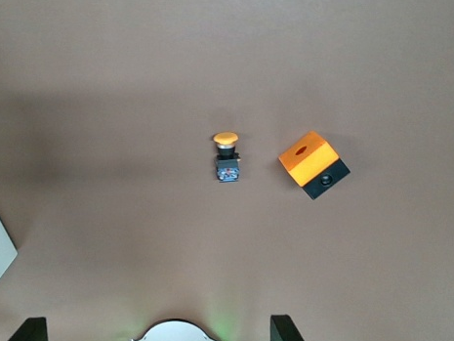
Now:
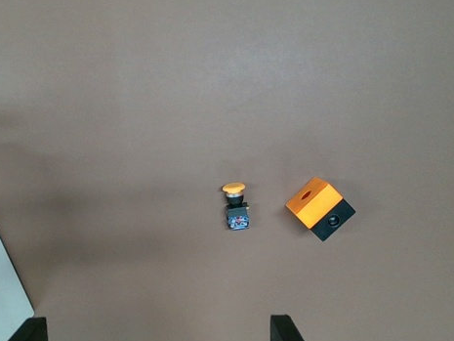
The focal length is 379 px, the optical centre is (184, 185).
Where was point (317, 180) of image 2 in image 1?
[314, 135]
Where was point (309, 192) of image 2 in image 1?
[305, 148]
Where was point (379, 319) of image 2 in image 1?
[357, 271]
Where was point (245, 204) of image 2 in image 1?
[236, 156]
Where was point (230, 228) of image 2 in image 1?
[219, 179]
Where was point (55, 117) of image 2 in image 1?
[31, 50]
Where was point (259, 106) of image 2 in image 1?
[260, 49]
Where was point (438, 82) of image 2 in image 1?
out of view
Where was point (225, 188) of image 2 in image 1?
[216, 138]
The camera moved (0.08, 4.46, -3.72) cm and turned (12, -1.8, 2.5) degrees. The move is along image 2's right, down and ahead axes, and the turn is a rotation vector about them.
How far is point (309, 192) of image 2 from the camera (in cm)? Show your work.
In image 1: (305, 148)
Lens distortion: small
Without the rotation = (305, 148) rotated by (-12, 1.8, -2.5) degrees = (318, 222)
Parallax in y = 222 - 192 = 30 px
Pixels from centre = 222 - 185 = 37 px
Depth = (focal length * move down - pixels from centre * move ahead) / parallax = (379 * 4.46 - 37 * (-3.72)) / 30 = (1690.34 - (-137.64)) / 30 = 1827.98 / 30 = 60.9 cm
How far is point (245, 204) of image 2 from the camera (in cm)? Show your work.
In image 1: (236, 156)
Lens distortion: small
Without the rotation = (236, 156) rotated by (-12, 1.8, -2.5) degrees = (249, 233)
Parallax in y = 233 - 204 = 29 px
Pixels from centre = 233 - 185 = 48 px
Depth = (focal length * move down - pixels from centre * move ahead) / parallax = (379 * 4.46 - 48 * (-3.72)) / 29 = (1690.34 - (-178.56)) / 29 = 1868.9 / 29 = 64.4 cm
